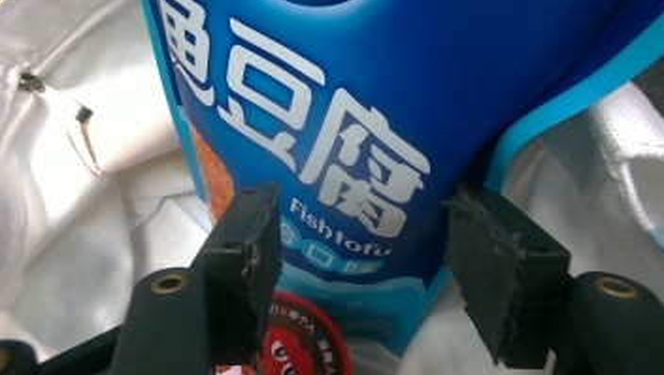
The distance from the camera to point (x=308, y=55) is 102 millimetres.
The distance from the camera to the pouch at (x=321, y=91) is 106 millimetres.
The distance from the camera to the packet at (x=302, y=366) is 142 millimetres.
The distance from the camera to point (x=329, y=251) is 145 millimetres.
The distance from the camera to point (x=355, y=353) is 209 millimetres.
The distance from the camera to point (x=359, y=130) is 109 millimetres.
